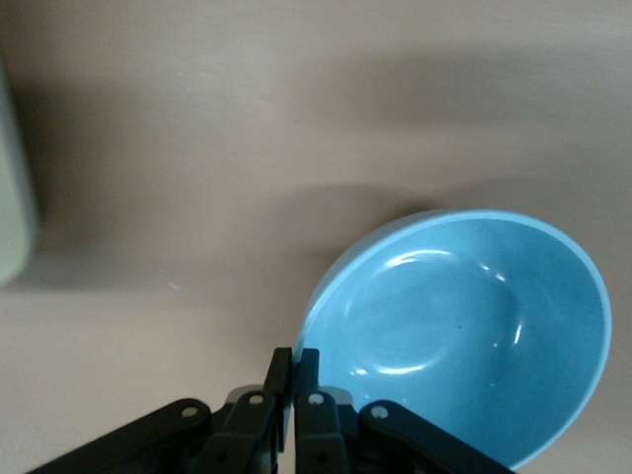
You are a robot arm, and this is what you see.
What is the distance between the camera and the surface at [261, 21]?
The surface at [261, 21] sits about 6.9 inches away.
How far away does the surface at [362, 223] sit from the point where this was shot?
Roughly 8.2 inches.
Could you tell me how far apart the surface at [137, 324] and the blue bowl seen at [464, 326] really are?
Roughly 7.8 inches in a straight line.
What distance is the blue bowl seen at [464, 326] from the camera at?
Estimated at 8.0 inches.
